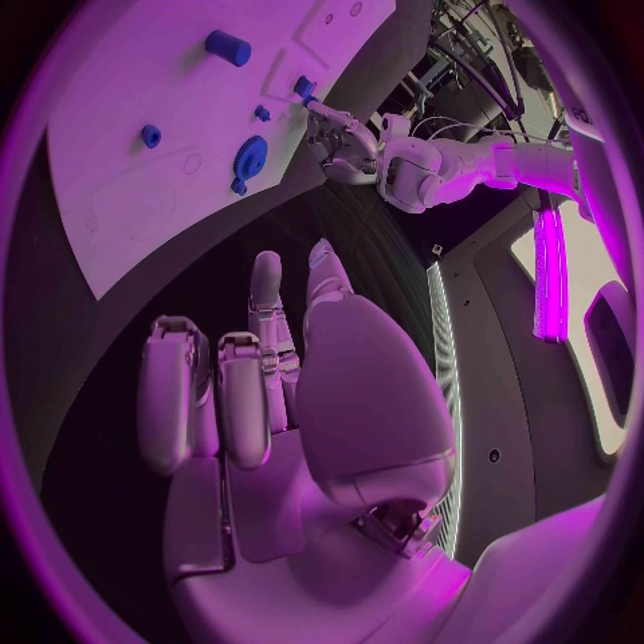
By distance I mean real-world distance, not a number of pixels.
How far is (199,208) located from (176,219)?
0.127 feet

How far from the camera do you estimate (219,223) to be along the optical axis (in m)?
0.300

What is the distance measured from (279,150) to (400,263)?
1949 millimetres

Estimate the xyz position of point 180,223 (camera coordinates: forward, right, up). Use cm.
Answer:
(18.7, -18.2, 10.5)

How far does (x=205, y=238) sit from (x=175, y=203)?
0.137m

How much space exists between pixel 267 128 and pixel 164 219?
17.6 centimetres

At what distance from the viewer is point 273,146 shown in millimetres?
251

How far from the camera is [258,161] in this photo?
22.0cm

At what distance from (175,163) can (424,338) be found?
7.180ft

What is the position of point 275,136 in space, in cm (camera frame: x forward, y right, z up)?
(23.2, -6.8, 24.4)

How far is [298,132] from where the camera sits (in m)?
0.276

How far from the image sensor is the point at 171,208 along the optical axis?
0.156m

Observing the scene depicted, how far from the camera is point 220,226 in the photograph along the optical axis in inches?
12.20

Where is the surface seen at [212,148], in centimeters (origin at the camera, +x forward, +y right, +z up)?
(15.1, -12.1, 16.1)

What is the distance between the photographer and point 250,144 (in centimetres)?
19.2

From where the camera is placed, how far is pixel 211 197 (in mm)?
213

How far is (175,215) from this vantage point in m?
0.170
